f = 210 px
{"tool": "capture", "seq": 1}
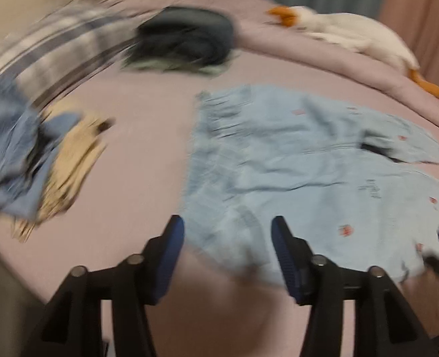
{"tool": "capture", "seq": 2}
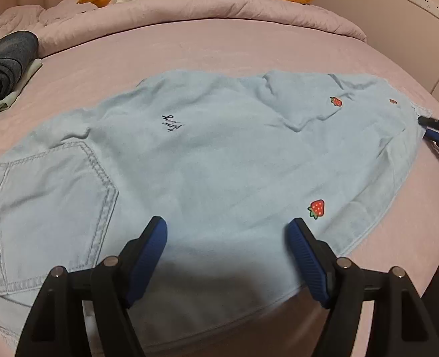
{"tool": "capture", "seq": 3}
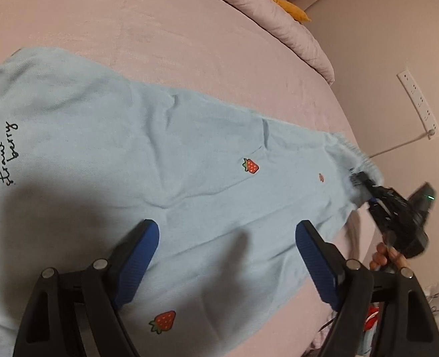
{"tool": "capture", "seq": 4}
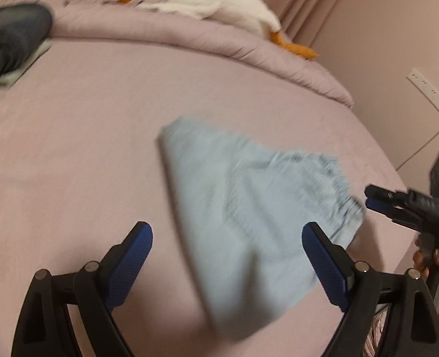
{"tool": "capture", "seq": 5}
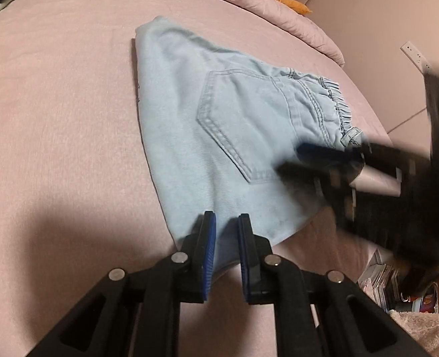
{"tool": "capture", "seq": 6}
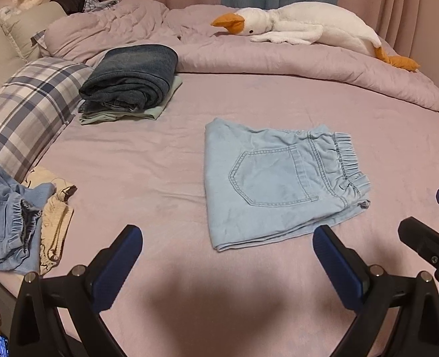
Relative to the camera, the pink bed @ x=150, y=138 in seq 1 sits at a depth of 22.2 cm.
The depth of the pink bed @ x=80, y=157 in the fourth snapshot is 16.0 cm.
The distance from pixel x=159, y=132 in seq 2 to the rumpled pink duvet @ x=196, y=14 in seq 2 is 41.3 cm.
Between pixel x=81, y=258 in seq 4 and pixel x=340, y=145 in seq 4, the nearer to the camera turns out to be pixel x=81, y=258 in seq 4.
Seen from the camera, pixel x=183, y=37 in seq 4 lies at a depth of 39.7 cm.
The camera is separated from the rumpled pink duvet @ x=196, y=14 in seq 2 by 35.8 cm.
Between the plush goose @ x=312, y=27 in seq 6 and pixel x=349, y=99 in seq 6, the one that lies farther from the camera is the plush goose @ x=312, y=27 in seq 6.
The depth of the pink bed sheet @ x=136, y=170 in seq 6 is 30.3 cm.
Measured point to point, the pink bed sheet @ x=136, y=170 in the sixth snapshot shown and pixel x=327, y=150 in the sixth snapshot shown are 29.1 cm apart.
